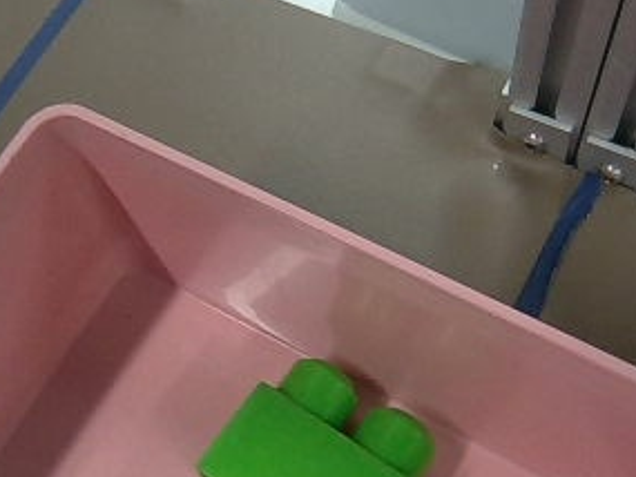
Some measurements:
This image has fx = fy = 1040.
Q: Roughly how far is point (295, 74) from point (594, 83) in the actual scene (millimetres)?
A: 130
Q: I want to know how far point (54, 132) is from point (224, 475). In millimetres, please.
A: 125
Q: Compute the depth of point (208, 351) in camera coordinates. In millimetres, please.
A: 393
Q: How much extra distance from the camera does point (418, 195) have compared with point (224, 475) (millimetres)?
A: 81
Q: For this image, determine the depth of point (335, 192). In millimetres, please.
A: 421
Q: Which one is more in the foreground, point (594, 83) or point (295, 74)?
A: point (594, 83)
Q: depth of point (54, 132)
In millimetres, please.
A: 331
